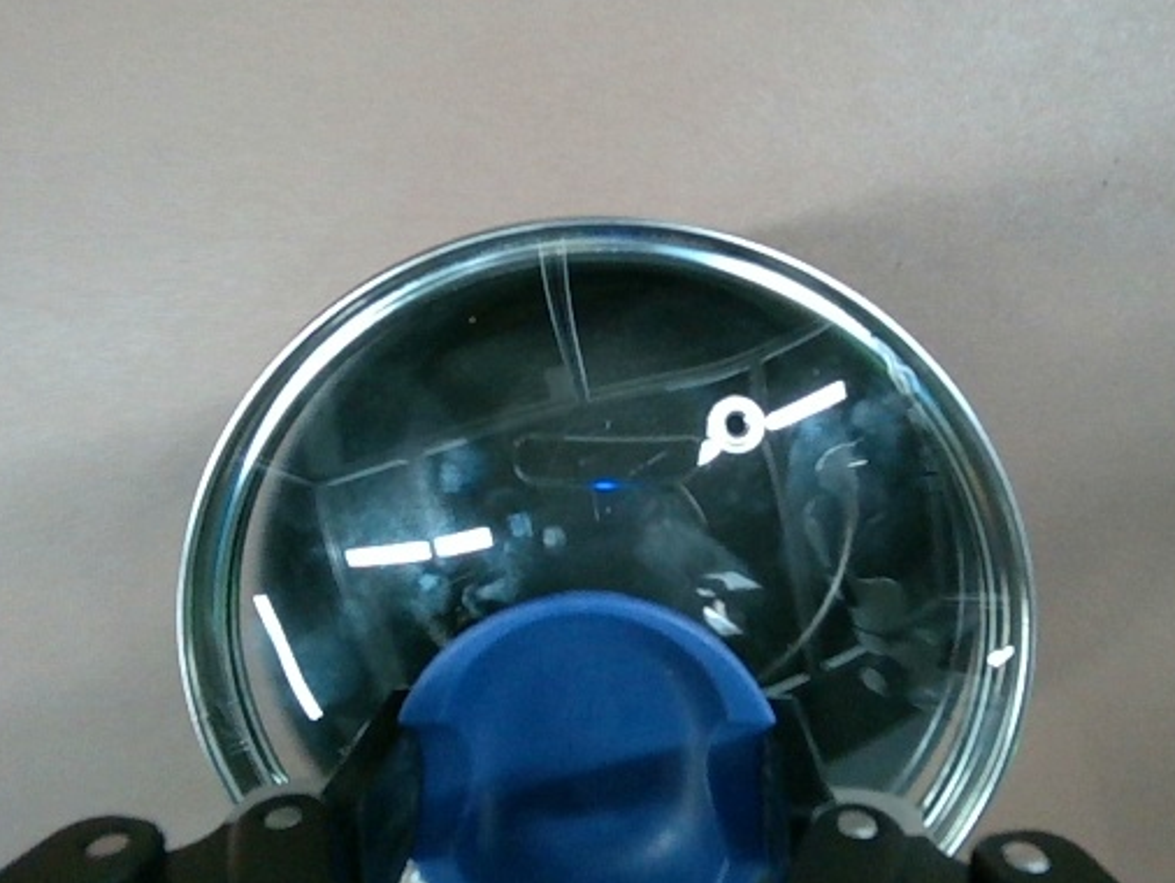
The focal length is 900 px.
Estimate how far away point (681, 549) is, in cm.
18.9
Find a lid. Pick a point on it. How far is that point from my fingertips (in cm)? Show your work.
Where the fingertips would meet: at (594, 771), depth ≈ 16.4 cm
Lid: at (656, 419), depth ≈ 18.5 cm
Ahead = object depth - fingertip depth = 18.5 - 16.4 = 2.1 cm
Right of the fingertips ≈ 1.1 cm
Down from the fingertips ≈ -6.5 cm
Total distance = sqrt(ahead^2 + right^2 + down^2) = sqrt(2.1^2 + 1.1^2 + (-6.5)^2) = 6.9 cm
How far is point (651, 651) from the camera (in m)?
0.14
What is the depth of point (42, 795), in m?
0.31
